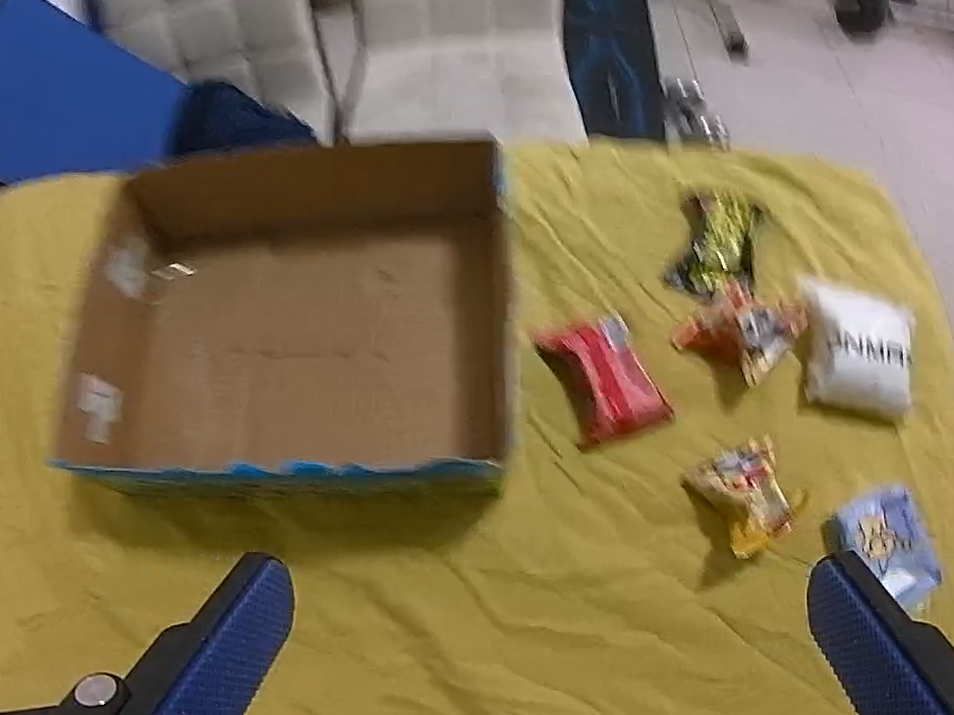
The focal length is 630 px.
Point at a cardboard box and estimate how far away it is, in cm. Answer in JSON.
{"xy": [292, 317], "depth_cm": 49.6}
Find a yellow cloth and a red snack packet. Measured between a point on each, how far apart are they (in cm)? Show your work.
Yellow cloth: at (553, 675), depth ≈ 40.4 cm
Red snack packet: at (615, 399), depth ≈ 47.0 cm
Gap in the image plane ≈ 19.8 cm
Depth gap = 47.0 - 40.4 = 6.6 cm
Straight-line distance = √(gap in the image plane² + depth gap²) = √(19.8² + 6.6²) = 20.9 cm
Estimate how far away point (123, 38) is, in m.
0.789
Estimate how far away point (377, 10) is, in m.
1.021
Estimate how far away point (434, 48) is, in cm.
110.0
